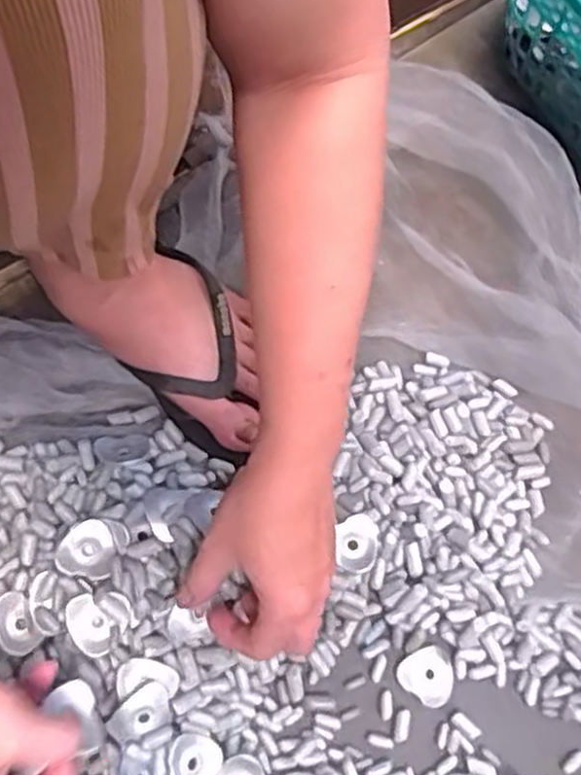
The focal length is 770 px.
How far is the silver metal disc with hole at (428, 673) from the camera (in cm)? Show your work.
Edge pixels: (404, 658), (448, 701)
True size ≈ 4.0 cm
Size in the image = sqrt((448 - 404)^2 + (701 - 658)^2) = 62 px
Depth = focal length * true size / size in the image = 770 * 4.0 / 62 = 49.7 cm
